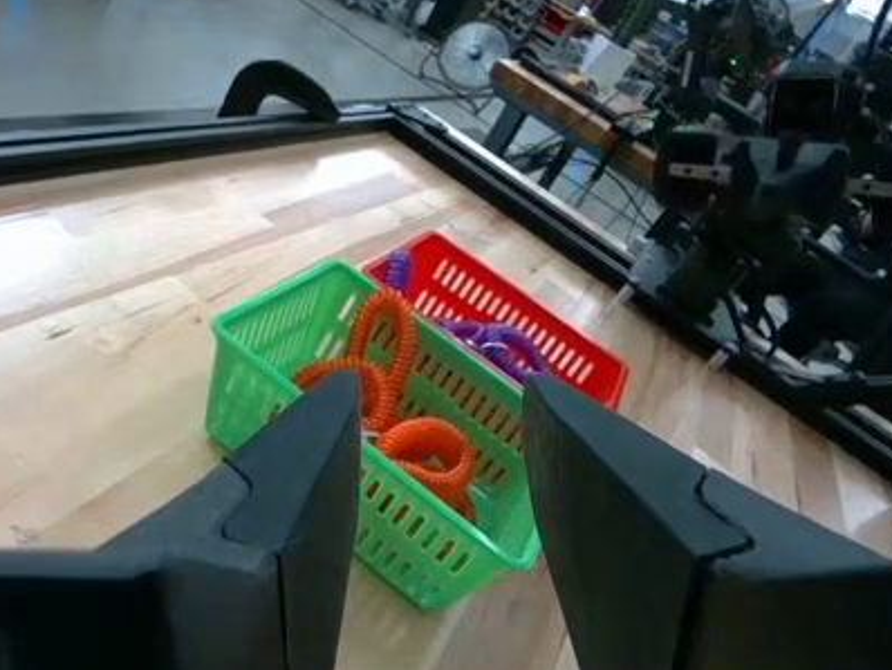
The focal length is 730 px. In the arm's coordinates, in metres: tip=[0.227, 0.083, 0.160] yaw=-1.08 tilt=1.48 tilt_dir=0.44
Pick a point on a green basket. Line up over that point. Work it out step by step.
Green basket: at (438, 556)
Where the gripper would land: below the image
Gap right in the image ≈ 0.072 m
Gap up in the image ≈ 0.109 m
Image right, in the arm's axes = (cos(yaw), sin(yaw)) = (cos(-1.08), sin(-1.08)) = (0.471, -0.882)
Image up, in the arm's axes = (-sin(yaw), cos(yaw)) = (0.882, 0.471)
Move = gap right × image right + gap up × image up = 0.072 × (0.471, -0.882) + 0.109 × (0.882, 0.471) = (0.130, -0.012) m
Target = tip + move = (0.227, 0.083) + (0.130, -0.012) = (0.357, 0.071) m
Distance to move = √(0.130² + (-0.012)²) = 0.131 m
Already lined up (within 0.02 m)? 0.131 ≥ 0.02, so no
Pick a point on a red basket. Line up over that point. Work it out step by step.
Red basket: at (458, 287)
Where the gripper would land: below the image
Gap right in the image ≈ 0.091 m
Gap up in the image ≈ 0.325 m
Image right, in the arm's axes = (cos(yaw), sin(yaw)) = (cos(-1.08), sin(-1.08)) = (0.471, -0.882)
Image up, in the arm's axes = (-sin(yaw), cos(yaw)) = (0.882, 0.471)
Move = gap right × image right + gap up × image up = 0.091 × (0.471, -0.882) + 0.325 × (0.882, 0.471) = (0.330, 0.073) m
Target = tip + move = (0.227, 0.083) + (0.330, 0.073) = (0.557, 0.156) m
Distance to move = √(0.330² + 0.073²) = 0.338 m
Already lined up (within 0.02 m)? 0.338 ≥ 0.02, so no
